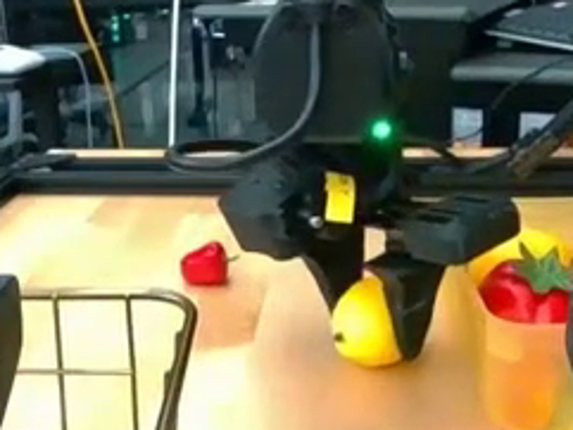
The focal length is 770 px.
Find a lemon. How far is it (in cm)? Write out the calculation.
Pixel: (360, 312)
Edge pixels: (350, 288), (373, 368)
Apparent size = √((373 − 350)² + (368 − 288)²) = 83 px
Physical size ≈ 4.8 cm
Depth = focal length × physical size / apparent size = 770 × 4.8 / 83 = 44.5 cm
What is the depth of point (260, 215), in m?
0.396
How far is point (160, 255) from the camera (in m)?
0.640
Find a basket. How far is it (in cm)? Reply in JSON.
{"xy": [108, 340], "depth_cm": 50.7}
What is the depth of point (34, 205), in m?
0.777
